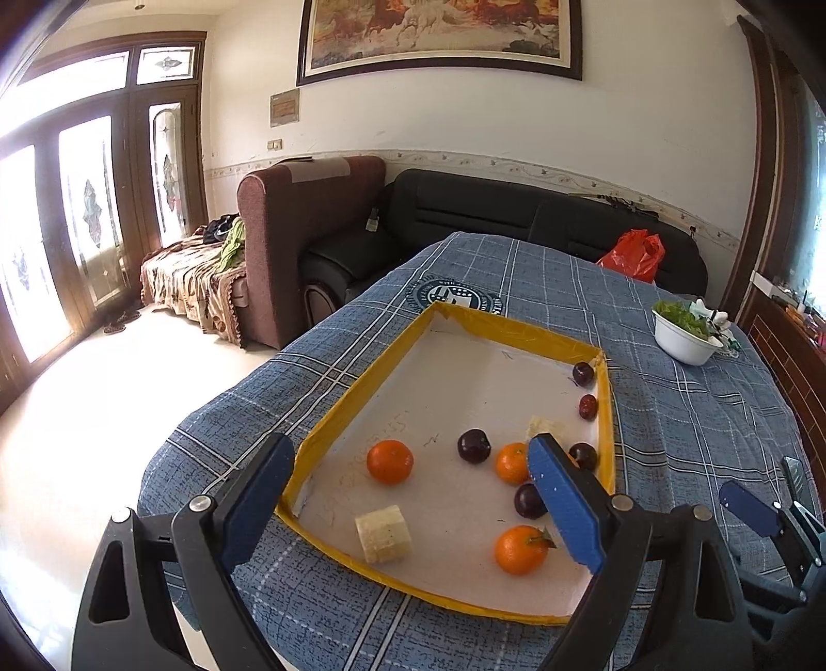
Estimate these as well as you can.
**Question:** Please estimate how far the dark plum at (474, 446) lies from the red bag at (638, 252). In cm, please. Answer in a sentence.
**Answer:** The actual distance between the dark plum at (474, 446) and the red bag at (638, 252) is close to 119.4cm.

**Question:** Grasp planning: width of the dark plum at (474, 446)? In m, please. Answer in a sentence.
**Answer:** To fit around the dark plum at (474, 446), the fingers should spread 0.027m.

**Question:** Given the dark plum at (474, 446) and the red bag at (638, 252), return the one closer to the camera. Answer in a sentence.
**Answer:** Weighing the dark plum at (474, 446) against the red bag at (638, 252) for camera distance, the nearer is the dark plum.

